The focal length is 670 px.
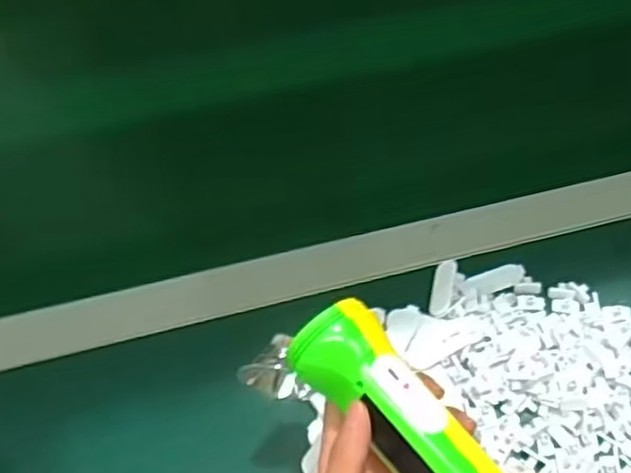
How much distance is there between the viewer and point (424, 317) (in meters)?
0.481

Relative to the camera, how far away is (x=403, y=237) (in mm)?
534

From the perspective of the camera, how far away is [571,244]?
0.491 m

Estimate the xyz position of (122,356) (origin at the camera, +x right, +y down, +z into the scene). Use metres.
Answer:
(-0.129, 0.090, 0.523)

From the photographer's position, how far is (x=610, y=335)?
44.1 centimetres

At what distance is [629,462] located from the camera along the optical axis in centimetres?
39.6

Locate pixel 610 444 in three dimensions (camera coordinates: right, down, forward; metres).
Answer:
(0.199, 0.141, 0.405)

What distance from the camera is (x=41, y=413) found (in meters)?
0.517

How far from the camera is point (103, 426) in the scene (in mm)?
505

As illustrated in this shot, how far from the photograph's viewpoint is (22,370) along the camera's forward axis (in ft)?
1.741

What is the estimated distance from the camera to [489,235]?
512mm
